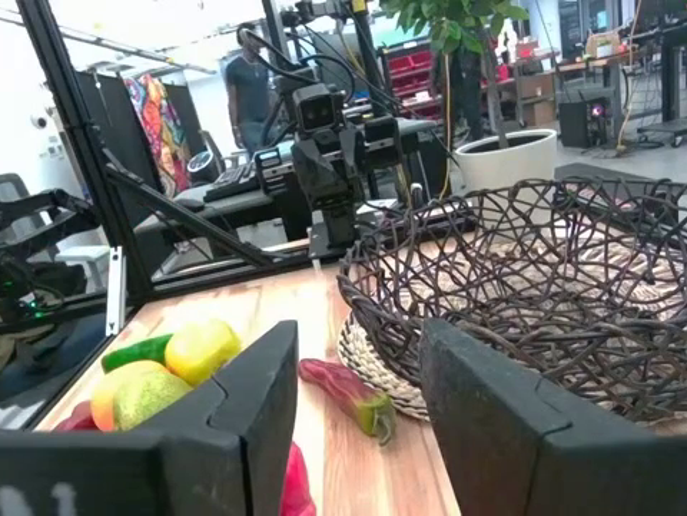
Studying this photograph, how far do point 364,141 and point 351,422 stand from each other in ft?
1.206

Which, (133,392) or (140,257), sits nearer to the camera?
(133,392)

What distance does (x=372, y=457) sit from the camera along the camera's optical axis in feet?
1.094

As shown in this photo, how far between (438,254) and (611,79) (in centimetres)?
421.9

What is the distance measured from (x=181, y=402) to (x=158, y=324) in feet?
2.128

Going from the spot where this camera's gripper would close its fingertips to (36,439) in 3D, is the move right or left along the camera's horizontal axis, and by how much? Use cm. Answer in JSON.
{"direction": "left", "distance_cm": 2.7}

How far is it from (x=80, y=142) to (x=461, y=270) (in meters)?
0.575

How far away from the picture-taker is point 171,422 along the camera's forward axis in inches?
2.33

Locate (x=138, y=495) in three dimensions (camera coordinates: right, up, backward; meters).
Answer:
(-0.016, -0.019, -0.035)

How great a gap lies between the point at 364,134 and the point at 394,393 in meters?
0.353

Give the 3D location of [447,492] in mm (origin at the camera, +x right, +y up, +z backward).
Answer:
(64, -147, -293)

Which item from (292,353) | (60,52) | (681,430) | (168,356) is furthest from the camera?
(60,52)

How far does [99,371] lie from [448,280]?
0.437m

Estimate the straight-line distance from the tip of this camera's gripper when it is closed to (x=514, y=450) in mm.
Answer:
49

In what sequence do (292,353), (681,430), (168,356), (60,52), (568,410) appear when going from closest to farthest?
(568,410)
(292,353)
(681,430)
(168,356)
(60,52)

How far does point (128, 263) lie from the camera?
0.758 m

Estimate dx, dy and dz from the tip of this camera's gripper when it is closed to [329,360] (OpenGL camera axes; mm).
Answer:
(-18, -83, -352)

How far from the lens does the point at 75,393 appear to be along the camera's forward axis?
1.659ft

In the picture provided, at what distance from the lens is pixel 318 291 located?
2.077ft

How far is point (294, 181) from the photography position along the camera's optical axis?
621 mm

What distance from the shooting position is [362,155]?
0.609 meters

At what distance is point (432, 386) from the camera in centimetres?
9.5

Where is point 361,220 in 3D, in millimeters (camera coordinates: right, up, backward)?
(27, 62, -760)

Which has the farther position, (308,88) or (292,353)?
(308,88)

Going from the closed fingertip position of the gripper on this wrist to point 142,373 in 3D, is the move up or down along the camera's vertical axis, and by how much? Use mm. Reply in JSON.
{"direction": "down", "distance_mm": 74}

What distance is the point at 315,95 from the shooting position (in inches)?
22.91

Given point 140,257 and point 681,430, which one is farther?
point 140,257
